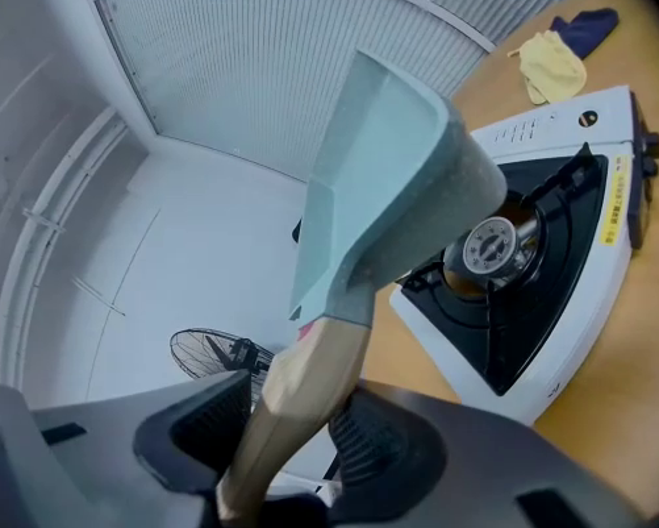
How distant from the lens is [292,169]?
3.656 ft

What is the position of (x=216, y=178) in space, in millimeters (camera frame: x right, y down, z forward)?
(-822, -655, 1270)

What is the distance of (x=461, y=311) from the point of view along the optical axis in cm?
19.1

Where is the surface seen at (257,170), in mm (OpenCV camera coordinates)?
(-456, -619, 1178)

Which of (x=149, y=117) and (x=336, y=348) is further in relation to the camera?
(x=149, y=117)

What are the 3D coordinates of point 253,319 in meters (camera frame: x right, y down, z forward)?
(-0.479, 0.355, 1.172)

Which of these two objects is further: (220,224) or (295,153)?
(220,224)

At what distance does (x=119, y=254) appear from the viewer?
96.8cm

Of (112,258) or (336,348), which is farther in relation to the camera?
(112,258)

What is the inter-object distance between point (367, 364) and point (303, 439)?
0.406m

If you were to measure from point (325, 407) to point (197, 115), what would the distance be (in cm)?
138.9

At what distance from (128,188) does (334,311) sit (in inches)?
79.07

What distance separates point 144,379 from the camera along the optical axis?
2.796ft

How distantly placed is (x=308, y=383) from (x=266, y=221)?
1358mm

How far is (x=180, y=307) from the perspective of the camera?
1.043 m

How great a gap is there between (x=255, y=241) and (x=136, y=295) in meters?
0.939

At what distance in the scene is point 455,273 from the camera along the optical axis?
0.699 ft

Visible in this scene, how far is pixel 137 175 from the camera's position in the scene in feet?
3.667

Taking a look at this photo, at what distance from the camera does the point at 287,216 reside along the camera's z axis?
4.460 ft

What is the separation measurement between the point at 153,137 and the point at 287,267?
1.446m

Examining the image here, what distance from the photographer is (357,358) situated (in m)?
0.075
